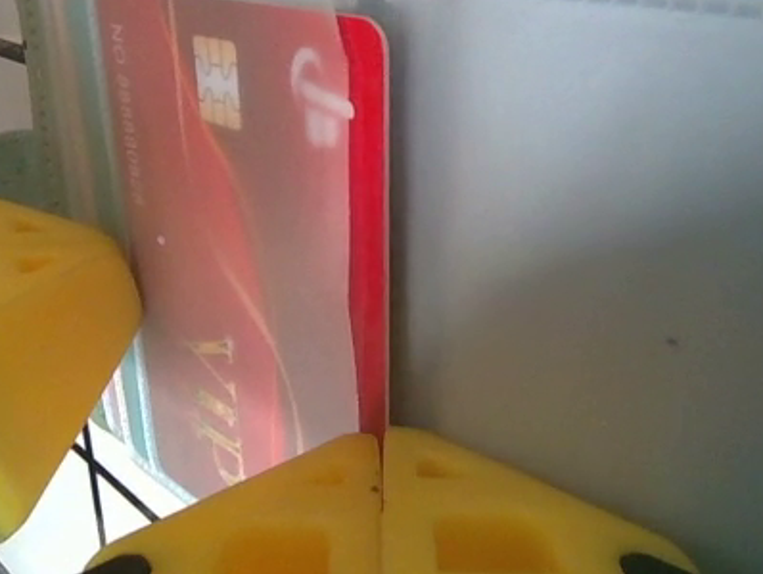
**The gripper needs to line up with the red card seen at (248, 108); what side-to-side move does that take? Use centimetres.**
1.6cm to the left

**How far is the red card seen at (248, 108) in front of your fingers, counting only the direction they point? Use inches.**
~0.7in

